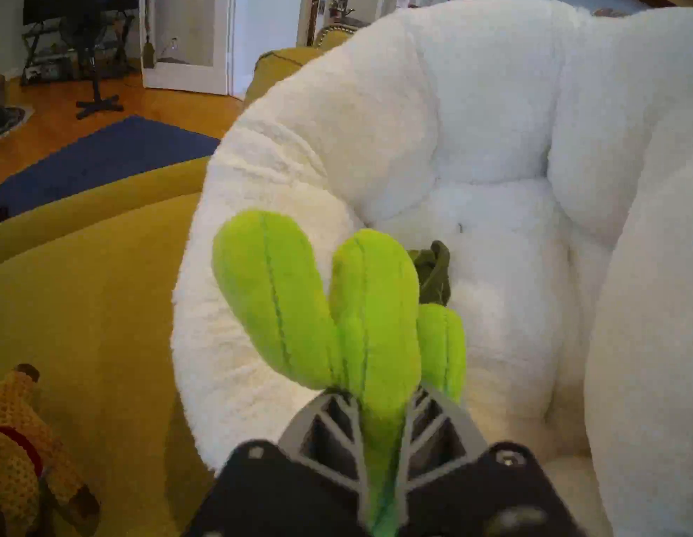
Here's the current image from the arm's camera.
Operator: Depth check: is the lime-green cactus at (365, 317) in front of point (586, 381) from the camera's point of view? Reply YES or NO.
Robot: YES
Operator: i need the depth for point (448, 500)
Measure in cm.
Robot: 5.8 cm
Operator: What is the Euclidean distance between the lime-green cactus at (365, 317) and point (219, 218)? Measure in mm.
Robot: 168 mm
